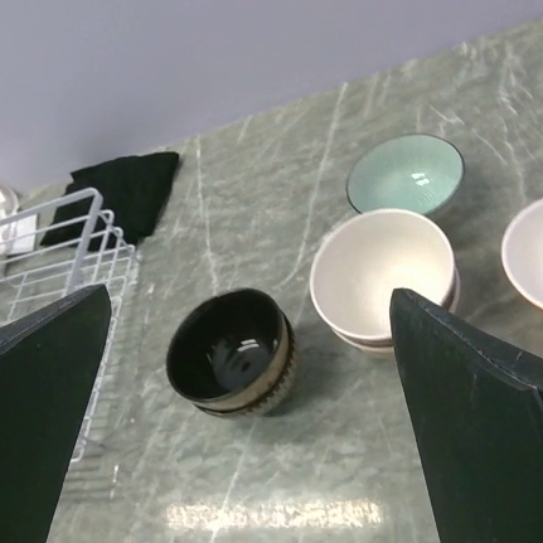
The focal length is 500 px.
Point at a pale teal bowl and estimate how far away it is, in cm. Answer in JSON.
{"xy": [406, 174], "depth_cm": 51.3}
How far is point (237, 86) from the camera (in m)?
0.719
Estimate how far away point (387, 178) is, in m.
0.517
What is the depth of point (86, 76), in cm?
71.9
